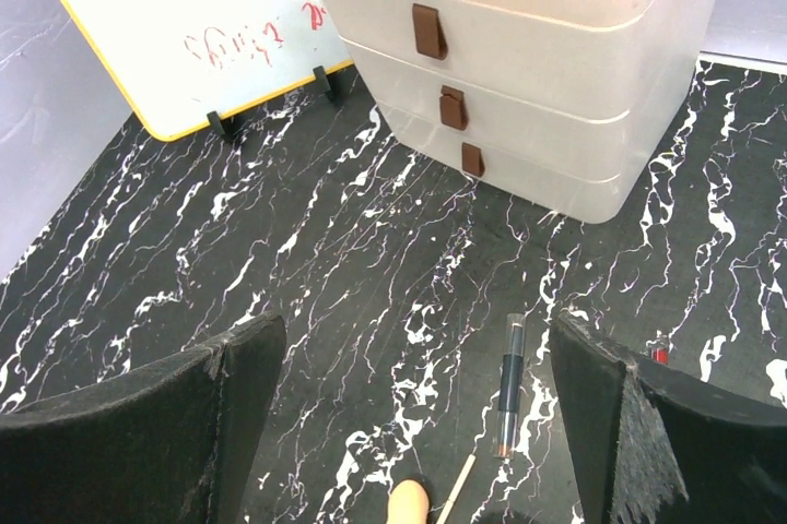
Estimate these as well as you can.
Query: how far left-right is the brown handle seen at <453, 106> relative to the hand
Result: 23mm right
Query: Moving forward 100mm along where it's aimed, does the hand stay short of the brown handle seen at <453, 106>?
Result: yes
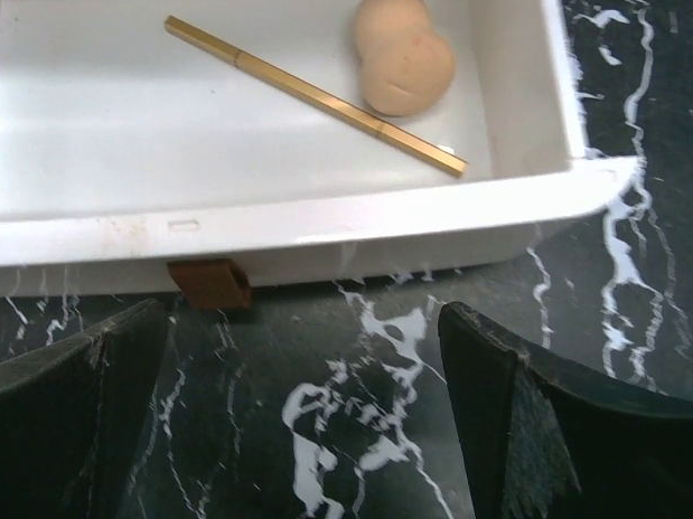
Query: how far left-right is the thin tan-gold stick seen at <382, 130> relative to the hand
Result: 35mm right
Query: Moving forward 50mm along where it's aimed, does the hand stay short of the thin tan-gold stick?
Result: yes
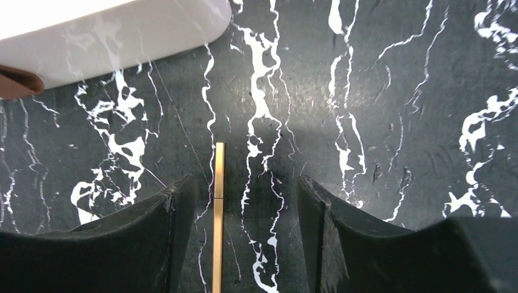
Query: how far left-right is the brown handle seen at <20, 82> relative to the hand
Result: 132mm left
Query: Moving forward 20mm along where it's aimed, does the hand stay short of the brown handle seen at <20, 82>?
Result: yes
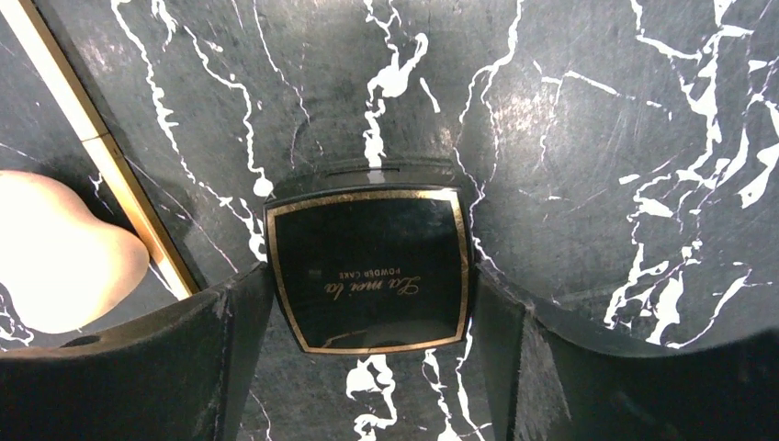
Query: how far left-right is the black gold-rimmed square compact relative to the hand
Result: 2mm right
